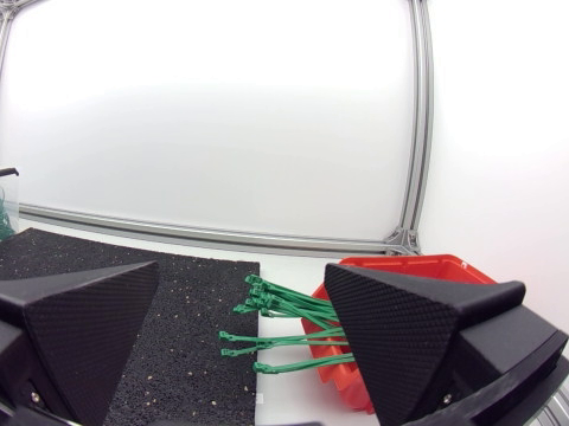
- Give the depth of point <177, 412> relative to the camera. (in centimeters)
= 18.3
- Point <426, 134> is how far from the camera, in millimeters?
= 575
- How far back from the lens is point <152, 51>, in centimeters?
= 51.1
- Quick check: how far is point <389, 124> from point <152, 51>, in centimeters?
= 61.1
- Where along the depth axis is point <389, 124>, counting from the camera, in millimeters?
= 608
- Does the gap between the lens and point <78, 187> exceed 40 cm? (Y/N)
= Y
